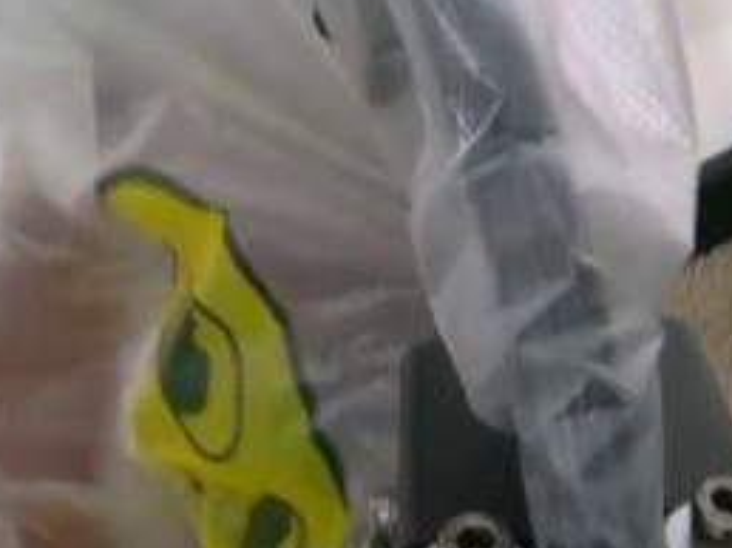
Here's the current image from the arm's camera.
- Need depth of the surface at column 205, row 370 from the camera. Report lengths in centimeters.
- 15 centimeters
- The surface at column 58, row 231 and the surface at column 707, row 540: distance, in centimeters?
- 11 centimeters
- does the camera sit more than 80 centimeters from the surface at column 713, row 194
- nope
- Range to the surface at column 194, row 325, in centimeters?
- 15 centimeters
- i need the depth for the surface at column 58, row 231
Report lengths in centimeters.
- 16 centimeters
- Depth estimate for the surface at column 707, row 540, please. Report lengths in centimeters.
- 9 centimeters
